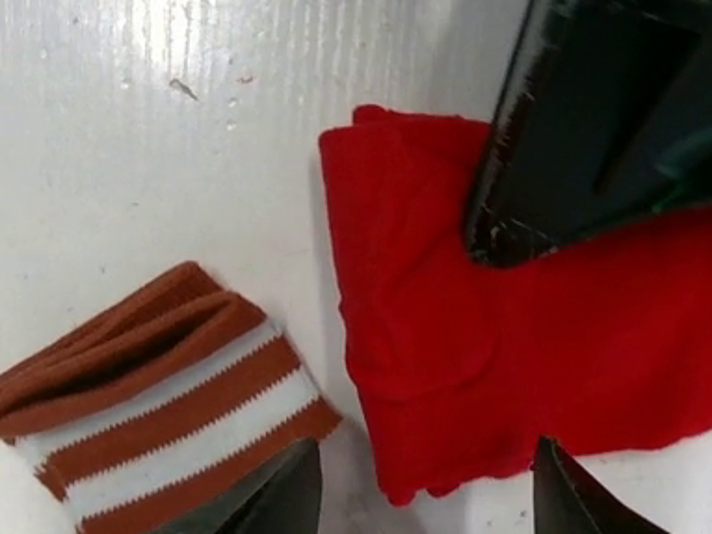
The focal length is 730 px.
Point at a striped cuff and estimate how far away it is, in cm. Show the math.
Position in the image: (140, 419)
Opposite edges: (41, 479), (281, 333)
Apparent size = sqrt((281 - 41)^2 + (479 - 333)^2) = 281 px
Actual size: about 7.2 cm
Depth = focal length * actual size / apparent size = 730 * 7.2 / 281 = 18.7 cm
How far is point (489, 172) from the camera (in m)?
0.15
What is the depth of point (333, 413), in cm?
19.0
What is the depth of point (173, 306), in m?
0.17
